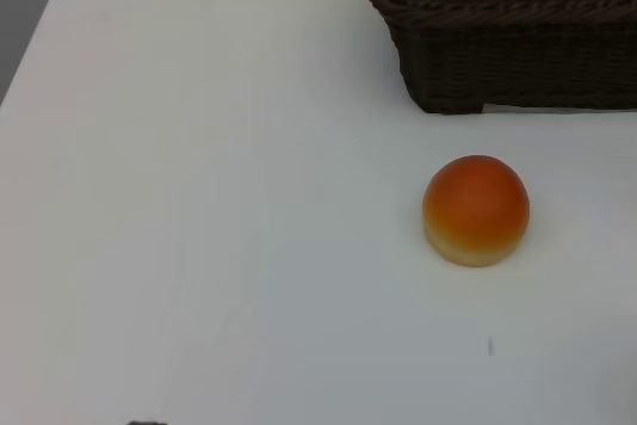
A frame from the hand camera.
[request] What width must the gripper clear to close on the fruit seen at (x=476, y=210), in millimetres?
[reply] 64 mm
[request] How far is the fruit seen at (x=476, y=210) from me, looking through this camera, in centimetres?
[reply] 42.4 cm
